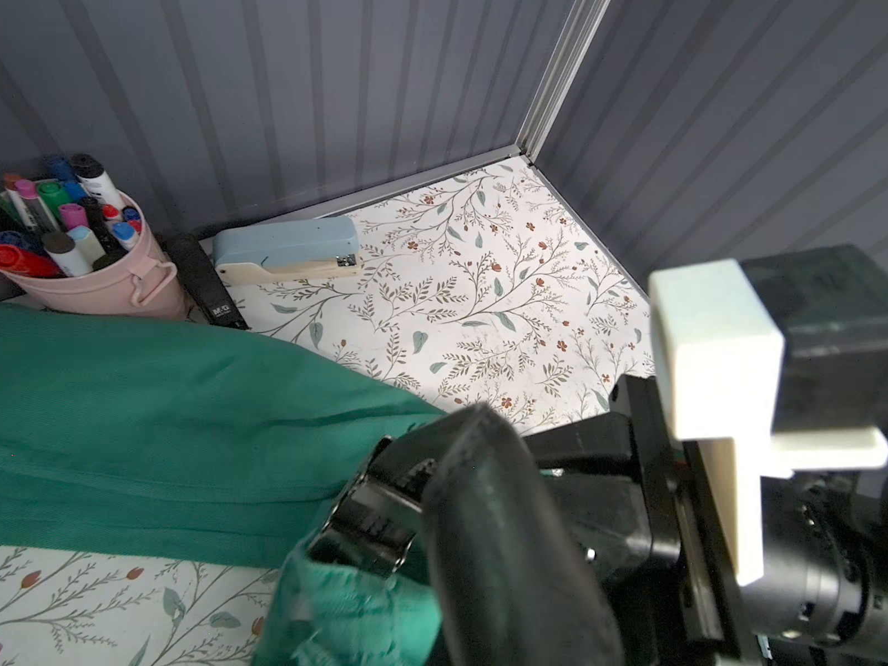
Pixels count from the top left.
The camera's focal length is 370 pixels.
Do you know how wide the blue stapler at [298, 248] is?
6.3cm
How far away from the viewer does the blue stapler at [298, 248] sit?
41.7cm
